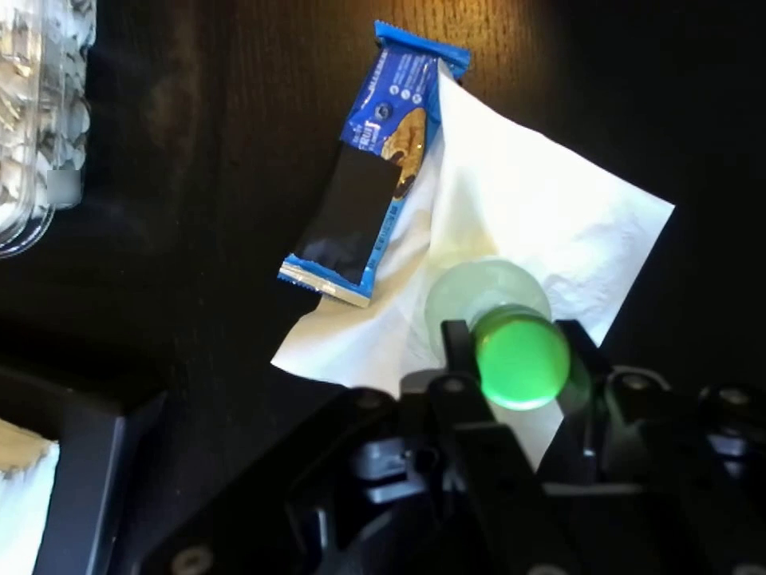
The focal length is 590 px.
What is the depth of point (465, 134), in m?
0.265
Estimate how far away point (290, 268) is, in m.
0.308
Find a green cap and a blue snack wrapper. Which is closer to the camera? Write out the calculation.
Green cap: pixel (523, 363), depth ≈ 14.6 cm
Blue snack wrapper: pixel (381, 159), depth ≈ 29.7 cm
Compare the depths: 14.6 < 29.7
Answer: green cap
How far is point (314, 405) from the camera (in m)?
0.324
